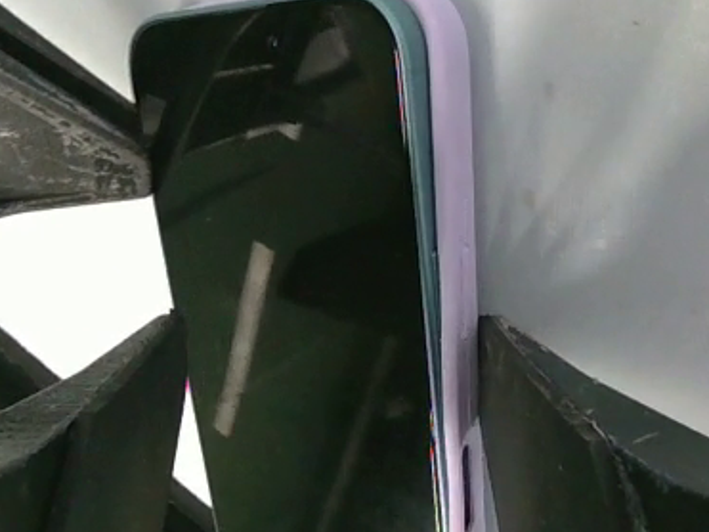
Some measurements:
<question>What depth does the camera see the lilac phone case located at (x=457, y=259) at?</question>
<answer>~13.5 cm</answer>
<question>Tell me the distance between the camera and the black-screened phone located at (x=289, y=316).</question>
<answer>~15.2 cm</answer>
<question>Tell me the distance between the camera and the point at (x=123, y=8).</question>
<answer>~18.1 cm</answer>
